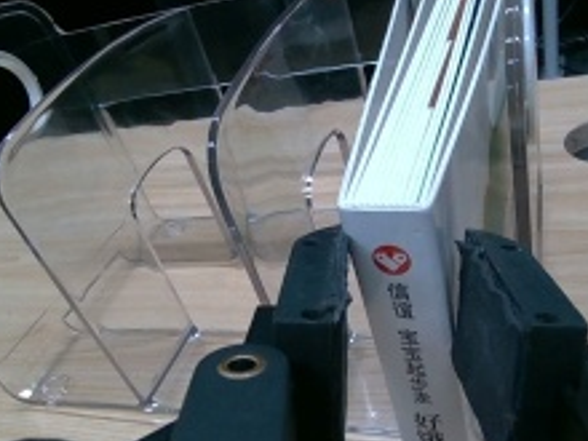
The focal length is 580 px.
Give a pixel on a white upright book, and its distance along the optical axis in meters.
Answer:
(428, 271), 0.095 meters

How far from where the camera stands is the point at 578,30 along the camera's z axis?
188.6 cm

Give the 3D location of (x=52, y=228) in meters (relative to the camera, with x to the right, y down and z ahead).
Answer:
(-0.083, 0.003, 0.211)

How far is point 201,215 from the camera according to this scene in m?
0.379

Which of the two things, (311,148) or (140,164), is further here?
(140,164)

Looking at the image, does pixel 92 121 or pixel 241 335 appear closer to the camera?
pixel 92 121

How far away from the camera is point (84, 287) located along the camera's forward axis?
0.222 m

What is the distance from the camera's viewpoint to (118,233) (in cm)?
24.1

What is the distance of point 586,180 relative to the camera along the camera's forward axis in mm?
287

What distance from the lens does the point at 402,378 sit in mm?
117

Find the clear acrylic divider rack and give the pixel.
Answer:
(70, 207)

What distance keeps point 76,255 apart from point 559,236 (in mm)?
208

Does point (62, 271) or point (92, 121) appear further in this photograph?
point (92, 121)

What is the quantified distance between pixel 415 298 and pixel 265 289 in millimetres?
84

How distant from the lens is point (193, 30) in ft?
0.962

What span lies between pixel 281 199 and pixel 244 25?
127mm

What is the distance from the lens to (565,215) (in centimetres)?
27.2

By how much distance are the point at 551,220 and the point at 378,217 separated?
212 mm

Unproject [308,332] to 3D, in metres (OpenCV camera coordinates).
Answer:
(0.002, 0.015, 0.074)
